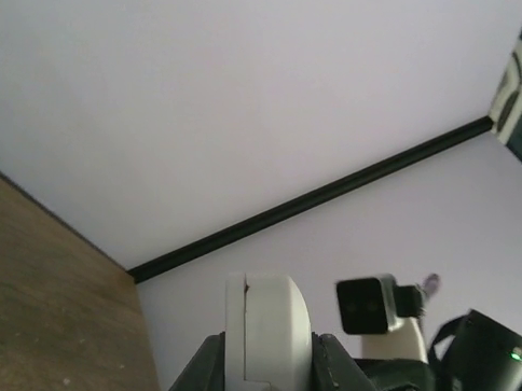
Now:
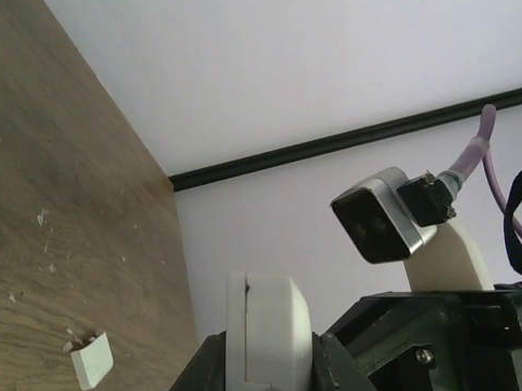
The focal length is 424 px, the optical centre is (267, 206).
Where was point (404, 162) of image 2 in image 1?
[357, 218]
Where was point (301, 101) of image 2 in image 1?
[242, 180]
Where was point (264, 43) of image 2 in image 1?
[190, 139]
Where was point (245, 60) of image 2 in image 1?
[175, 157]
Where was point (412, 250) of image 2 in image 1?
moved
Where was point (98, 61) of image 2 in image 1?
[32, 184]
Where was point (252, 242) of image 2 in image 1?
[219, 323]
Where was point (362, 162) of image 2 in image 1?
[316, 224]
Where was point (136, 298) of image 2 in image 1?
out of view
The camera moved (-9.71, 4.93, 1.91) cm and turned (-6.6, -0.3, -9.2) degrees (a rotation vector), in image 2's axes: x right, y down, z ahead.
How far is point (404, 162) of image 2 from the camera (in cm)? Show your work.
Same point in image 1: (357, 218)
Lens distortion: small
Corrected for the turn = (357, 218) rotated by (6.6, 0.3, 9.2) degrees = (360, 184)
Parallax in x = 360 - 404 = -44 px
Pixels from centre = 360 - 267 = 93 px
Depth = (focal length * move right - pixels from centre * move ahead) / parallax = (424 * (-9.71) - 93 * 1.91) / (-44) = (-4117.04 - 177.63) / (-44) = -4294.67 / (-44) = 97.6 cm
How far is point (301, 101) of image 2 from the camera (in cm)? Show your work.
Same point in image 1: (242, 180)
Lens distortion: small
Corrected for the turn = (242, 180) rotated by (6.6, 0.3, 9.2) degrees = (252, 127)
Parallax in x = 252 - 301 = -49 px
Pixels from centre = 252 - 267 = -15 px
Depth = (focal length * move right - pixels from centre * move ahead) / parallax = (424 * (-9.71) - (-15) * 1.91) / (-49) = (-4117.04 - (-28.65)) / (-49) = -4088.39 / (-49) = 83.4 cm
